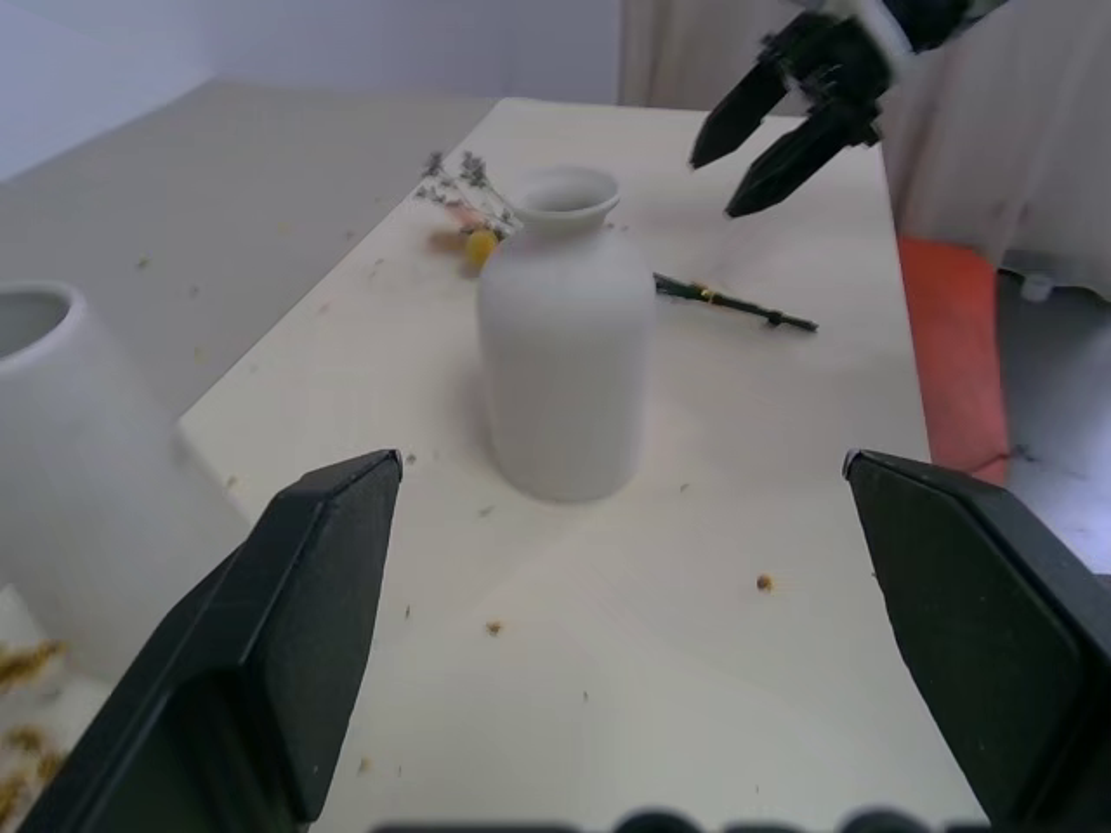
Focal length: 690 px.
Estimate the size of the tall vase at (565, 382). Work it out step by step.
Real span ≈ 14.3 cm
Edge pixels: (565, 167), (565, 500)
Apparent span = 500 − 167 = 333 px
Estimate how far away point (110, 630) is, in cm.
23.6
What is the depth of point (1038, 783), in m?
0.07
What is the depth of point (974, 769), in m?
0.07
